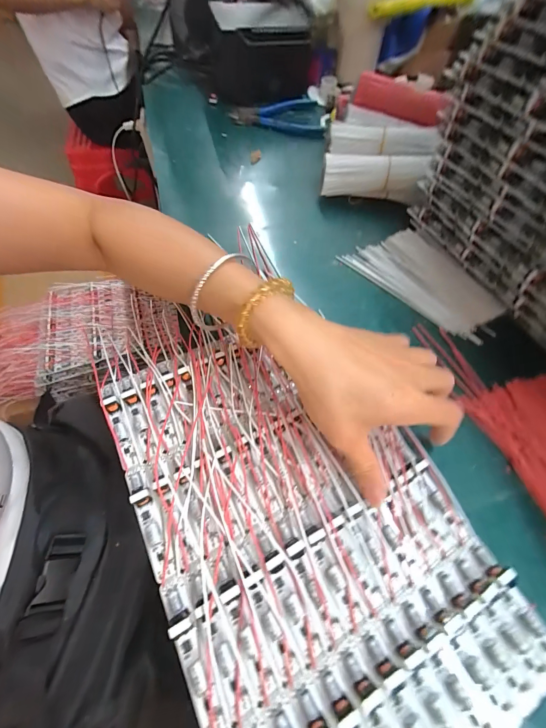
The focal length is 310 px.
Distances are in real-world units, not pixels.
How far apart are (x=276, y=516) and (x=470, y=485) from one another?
0.148 meters

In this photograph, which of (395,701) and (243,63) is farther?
(243,63)

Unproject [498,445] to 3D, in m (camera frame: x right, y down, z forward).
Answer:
(0.178, 0.065, 0.241)

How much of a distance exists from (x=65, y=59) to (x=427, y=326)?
124.4 centimetres

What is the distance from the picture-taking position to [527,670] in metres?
0.175

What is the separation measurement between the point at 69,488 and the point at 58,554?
0.061 meters

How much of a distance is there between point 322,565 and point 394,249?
31.9 cm

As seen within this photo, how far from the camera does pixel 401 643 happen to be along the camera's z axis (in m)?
0.177

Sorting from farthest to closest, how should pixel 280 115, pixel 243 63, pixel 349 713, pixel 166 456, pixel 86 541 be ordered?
pixel 243 63 → pixel 280 115 → pixel 86 541 → pixel 166 456 → pixel 349 713

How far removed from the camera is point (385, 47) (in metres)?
0.433

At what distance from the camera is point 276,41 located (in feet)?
1.450

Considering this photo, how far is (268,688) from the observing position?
166 millimetres

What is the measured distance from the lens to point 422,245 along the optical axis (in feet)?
1.165

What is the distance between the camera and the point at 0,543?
24.4 cm

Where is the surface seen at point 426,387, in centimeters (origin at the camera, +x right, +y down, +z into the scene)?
(10.0, 1.6, 19.9)

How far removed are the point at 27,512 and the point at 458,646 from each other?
343 millimetres

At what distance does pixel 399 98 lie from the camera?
368mm

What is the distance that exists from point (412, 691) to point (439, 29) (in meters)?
0.713

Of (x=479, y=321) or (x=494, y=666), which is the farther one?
(x=479, y=321)

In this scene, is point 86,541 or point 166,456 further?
point 86,541

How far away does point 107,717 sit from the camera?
27.3 centimetres

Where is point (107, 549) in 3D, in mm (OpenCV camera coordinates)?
(-156, 175, 287)

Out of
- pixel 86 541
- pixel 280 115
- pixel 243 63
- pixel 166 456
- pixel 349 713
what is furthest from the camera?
pixel 243 63
